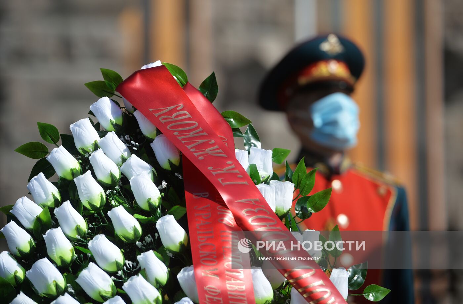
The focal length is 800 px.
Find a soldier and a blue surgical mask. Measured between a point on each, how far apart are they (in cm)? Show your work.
Soldier: at (329, 141), depth: about 203.8 cm
Blue surgical mask: at (335, 121), depth: about 199.1 cm
Offset across the image: about 4.9 cm
Depth offset = 203.8 - 199.1 = 4.7 cm
Total distance = sqrt(offset across the image^2 + depth offset^2) = sqrt(4.9^2 + 4.7^2) = 6.8 cm
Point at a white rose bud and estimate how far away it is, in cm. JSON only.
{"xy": [90, 191], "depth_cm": 117.6}
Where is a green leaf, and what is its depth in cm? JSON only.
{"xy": [33, 150], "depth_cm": 128.2}
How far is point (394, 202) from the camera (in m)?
2.053
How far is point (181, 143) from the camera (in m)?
1.216
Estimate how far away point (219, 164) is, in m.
1.213
